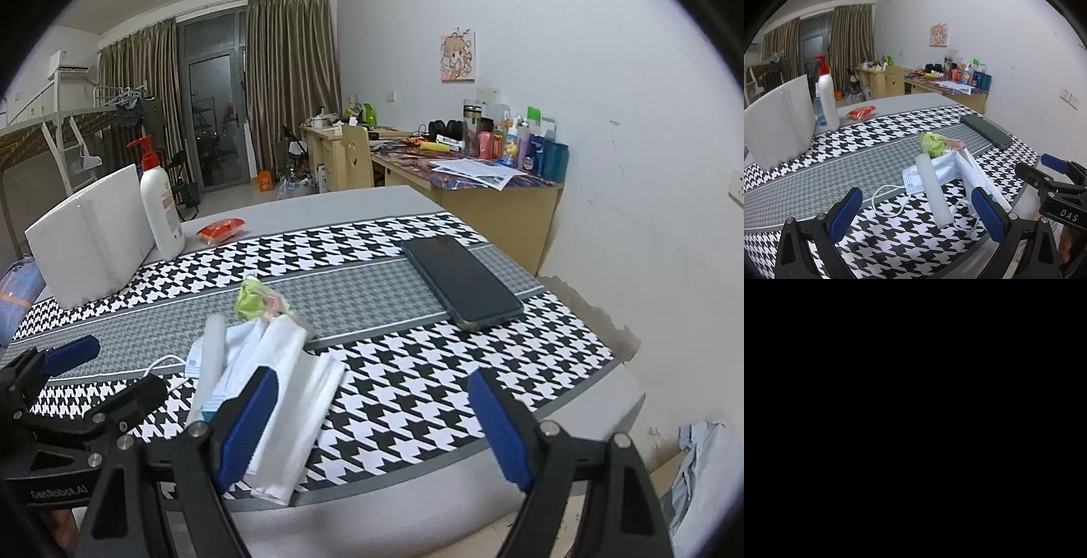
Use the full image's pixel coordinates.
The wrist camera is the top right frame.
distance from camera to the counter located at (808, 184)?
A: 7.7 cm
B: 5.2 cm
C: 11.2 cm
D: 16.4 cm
D
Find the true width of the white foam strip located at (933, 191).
2.2 cm.
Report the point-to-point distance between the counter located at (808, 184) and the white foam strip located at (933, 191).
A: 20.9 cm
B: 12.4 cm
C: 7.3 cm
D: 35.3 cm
A
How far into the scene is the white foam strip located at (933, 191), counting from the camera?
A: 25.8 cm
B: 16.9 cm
B
